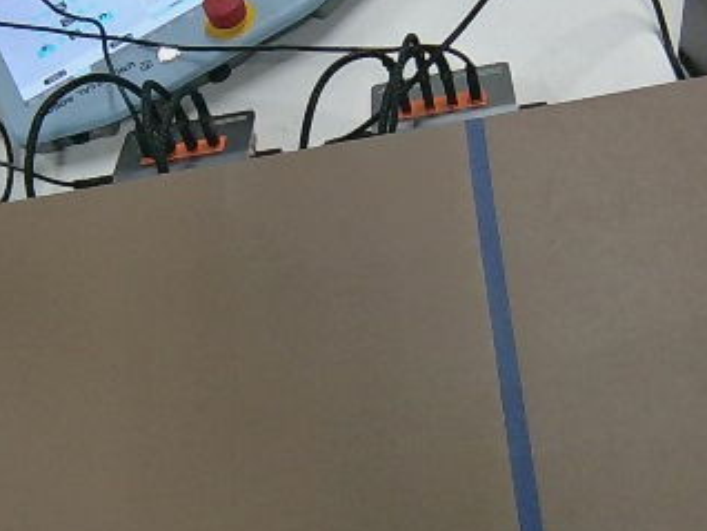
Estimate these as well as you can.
Estimate, in the real 3D scene, the distance from the spot at (436, 216) to the spot at (692, 45).
It's about 23.3 cm.
From where the camera is, is the spot at (16, 418) the more distant one compared to the spot at (612, 483)?
yep
What depth would a depth sensor at the camera report for the spot at (381, 432)?
The spot at (381, 432) sits about 47.7 cm away.
Is the spot at (436, 216) less than 100 cm from the camera?
yep
Where along the depth axis is the spot at (692, 45), counting from the camera?
The spot at (692, 45) sits about 64.6 cm away.
Estimate the distance from the camera to the spot at (52, 476).
Around 49.9 cm.
Please report the distance between the lens and the spot at (143, 358).
About 52.2 cm from the camera.
